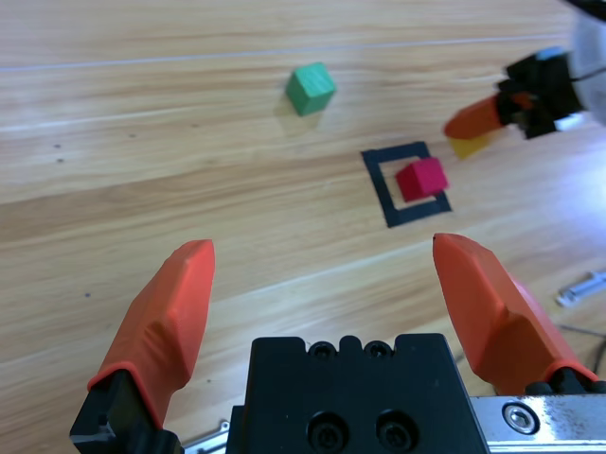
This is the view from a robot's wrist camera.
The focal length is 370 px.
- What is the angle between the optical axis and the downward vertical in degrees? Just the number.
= 23
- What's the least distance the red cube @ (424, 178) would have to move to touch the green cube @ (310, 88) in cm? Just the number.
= 12
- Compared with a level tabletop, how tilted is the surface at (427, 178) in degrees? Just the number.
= 10
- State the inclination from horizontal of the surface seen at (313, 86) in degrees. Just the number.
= 2
